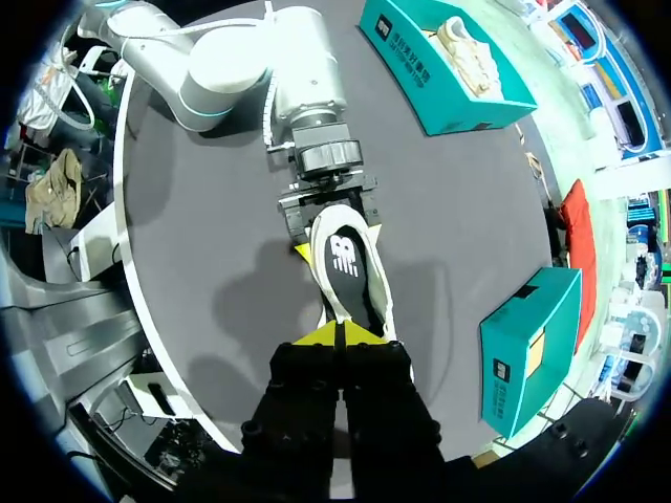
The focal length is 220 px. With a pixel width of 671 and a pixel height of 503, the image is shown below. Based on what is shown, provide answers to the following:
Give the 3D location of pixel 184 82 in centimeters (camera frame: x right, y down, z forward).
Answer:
(-19.9, -20.3, 17.4)

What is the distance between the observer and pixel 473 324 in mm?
381

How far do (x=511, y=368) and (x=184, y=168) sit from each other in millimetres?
726

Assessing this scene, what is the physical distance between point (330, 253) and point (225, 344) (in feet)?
0.79

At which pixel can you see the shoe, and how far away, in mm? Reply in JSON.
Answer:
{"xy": [362, 309], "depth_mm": 305}

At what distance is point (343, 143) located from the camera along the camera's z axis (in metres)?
0.21

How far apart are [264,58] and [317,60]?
0.07m

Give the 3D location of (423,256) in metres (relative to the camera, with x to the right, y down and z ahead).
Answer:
(0.143, 0.026, 0.366)

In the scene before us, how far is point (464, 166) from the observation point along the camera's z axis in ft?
1.28

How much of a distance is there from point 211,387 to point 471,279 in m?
0.55

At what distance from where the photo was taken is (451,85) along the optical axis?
10.07 inches

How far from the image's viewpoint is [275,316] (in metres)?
0.33

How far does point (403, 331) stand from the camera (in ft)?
1.17

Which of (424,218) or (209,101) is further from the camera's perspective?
(424,218)

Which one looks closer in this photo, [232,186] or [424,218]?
[232,186]

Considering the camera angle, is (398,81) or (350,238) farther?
(398,81)

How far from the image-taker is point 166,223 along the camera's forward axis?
30.2 cm

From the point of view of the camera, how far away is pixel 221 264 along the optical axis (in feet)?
1.04
